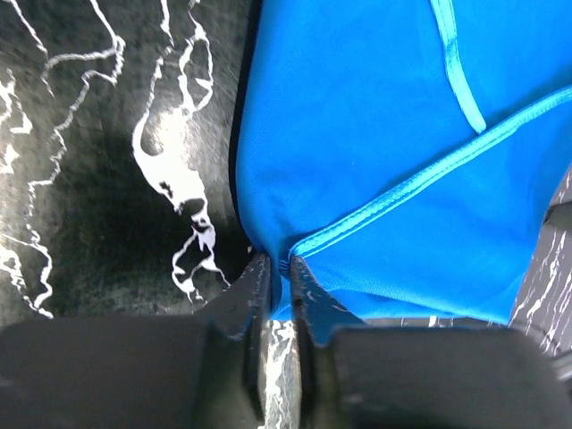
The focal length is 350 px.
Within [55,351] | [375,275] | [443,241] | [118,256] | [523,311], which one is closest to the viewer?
[55,351]

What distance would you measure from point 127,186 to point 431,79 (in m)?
0.145

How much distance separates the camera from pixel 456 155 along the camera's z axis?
187 millimetres

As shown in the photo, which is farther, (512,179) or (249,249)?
(512,179)

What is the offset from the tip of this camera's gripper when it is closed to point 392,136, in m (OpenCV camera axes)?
(0.052, -0.058, 0.016)

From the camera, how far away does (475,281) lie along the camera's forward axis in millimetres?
224

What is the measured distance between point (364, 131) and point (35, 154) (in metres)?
0.124

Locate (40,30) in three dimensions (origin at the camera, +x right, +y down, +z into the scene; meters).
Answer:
(-0.067, -0.051, 0.094)

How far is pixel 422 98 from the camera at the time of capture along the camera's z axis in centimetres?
16.8

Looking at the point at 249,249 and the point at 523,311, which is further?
the point at 523,311

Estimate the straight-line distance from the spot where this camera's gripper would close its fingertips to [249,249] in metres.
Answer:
0.015

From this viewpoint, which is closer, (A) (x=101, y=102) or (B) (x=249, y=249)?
(A) (x=101, y=102)

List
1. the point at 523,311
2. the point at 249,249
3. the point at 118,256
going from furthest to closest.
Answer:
1. the point at 523,311
2. the point at 249,249
3. the point at 118,256

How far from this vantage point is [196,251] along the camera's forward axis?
0.136 meters

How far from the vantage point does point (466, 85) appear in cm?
18.0

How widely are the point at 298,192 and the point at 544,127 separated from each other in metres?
0.185

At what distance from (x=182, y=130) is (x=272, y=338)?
0.106 meters

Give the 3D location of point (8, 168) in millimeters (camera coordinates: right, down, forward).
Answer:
(-80, -14, 99)

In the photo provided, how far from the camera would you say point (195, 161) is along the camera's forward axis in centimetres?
12.6

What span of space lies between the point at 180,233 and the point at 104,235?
0.026 metres

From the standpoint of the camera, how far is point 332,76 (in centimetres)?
14.1

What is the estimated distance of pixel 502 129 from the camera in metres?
0.199

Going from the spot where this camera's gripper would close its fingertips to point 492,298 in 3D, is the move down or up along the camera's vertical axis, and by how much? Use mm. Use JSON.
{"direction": "down", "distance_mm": 37}

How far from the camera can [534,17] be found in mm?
192

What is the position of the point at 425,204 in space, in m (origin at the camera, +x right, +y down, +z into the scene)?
(0.074, -0.007, 0.187)

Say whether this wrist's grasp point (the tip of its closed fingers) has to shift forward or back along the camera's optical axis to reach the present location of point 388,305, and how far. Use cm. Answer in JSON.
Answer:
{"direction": "forward", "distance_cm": 4.2}

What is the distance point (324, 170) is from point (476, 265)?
0.134m
